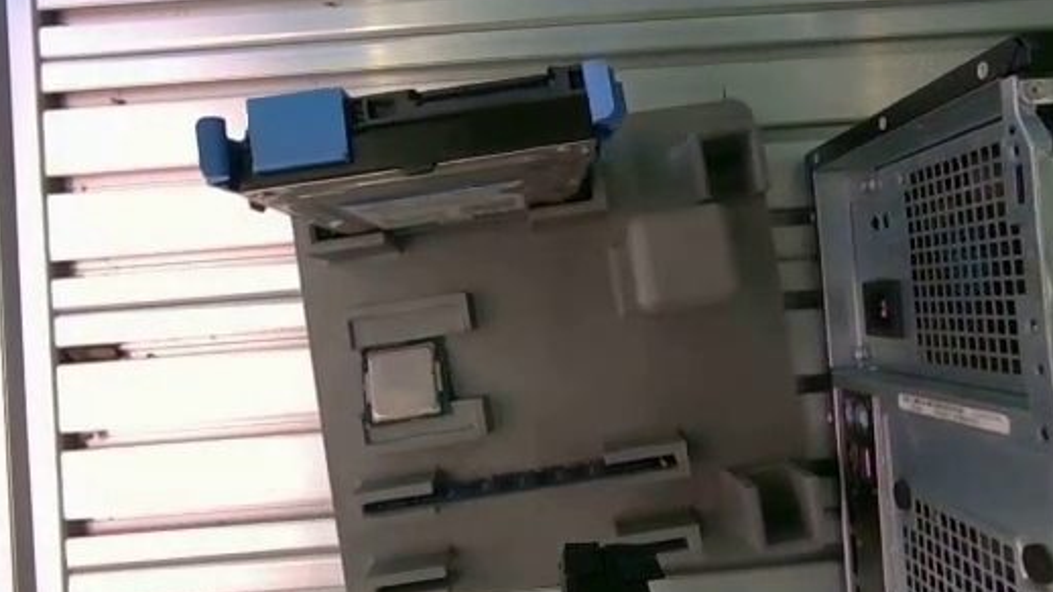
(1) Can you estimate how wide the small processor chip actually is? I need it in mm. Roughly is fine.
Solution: Approx. 35 mm
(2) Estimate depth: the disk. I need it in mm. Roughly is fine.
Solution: Approx. 223 mm
